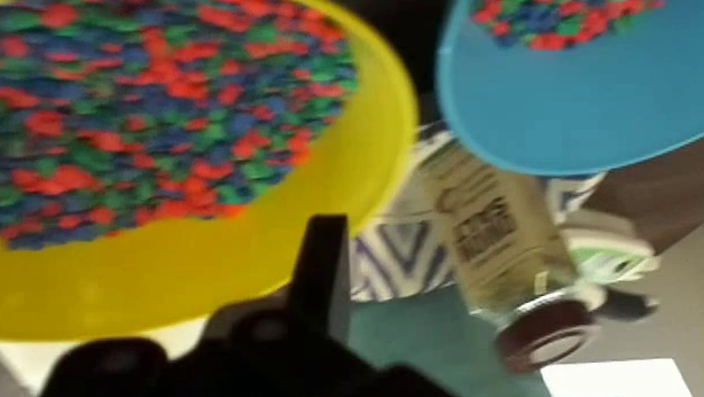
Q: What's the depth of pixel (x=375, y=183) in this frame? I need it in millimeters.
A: 303 millimeters
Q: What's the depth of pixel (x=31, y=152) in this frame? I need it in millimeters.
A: 294 millimeters
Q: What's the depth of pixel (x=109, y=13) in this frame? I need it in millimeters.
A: 243 millimeters
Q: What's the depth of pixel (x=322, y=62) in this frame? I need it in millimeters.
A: 274 millimeters
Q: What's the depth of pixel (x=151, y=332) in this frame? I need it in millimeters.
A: 335 millimeters
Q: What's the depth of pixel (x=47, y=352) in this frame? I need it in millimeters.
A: 427 millimeters
